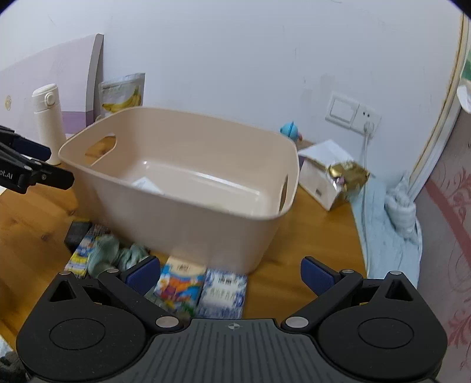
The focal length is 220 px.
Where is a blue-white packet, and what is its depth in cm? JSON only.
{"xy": [224, 295], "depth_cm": 22.4}
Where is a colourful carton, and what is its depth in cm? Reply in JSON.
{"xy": [180, 286], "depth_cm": 22.3}
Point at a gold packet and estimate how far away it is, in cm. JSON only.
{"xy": [347, 174], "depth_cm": 38.6}
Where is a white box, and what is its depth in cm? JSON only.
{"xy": [321, 168], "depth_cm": 38.8}
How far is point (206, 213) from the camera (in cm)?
18.4
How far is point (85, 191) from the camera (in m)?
0.22
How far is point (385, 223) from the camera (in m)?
0.50
